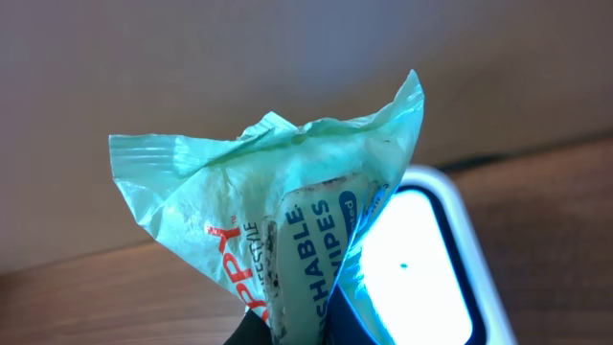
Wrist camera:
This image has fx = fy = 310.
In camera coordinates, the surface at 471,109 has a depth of 18.4 cm.
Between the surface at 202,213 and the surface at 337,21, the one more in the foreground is the surface at 202,213.
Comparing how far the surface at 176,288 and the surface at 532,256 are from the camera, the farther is the surface at 176,288.
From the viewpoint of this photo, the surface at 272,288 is 6.5 cm away.
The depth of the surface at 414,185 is 16.0 cm.
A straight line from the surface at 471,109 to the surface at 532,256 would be 10.0 cm long.
